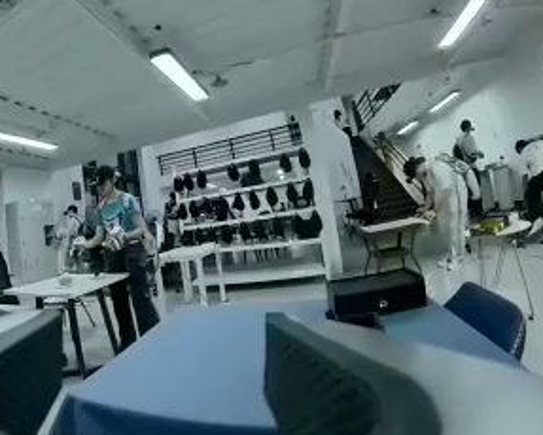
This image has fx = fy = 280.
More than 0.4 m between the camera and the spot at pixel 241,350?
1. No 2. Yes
2

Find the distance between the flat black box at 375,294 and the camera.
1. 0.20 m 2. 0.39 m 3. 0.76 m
3

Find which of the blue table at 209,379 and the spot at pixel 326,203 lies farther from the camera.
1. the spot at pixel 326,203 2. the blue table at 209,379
1

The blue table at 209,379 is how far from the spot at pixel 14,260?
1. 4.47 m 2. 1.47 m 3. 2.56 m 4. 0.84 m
1

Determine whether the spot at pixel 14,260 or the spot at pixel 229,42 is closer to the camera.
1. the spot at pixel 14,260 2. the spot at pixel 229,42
2

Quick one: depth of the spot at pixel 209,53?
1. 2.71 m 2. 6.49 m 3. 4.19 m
1

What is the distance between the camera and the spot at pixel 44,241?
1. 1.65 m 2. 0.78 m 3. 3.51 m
3

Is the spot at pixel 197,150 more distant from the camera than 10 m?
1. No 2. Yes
1

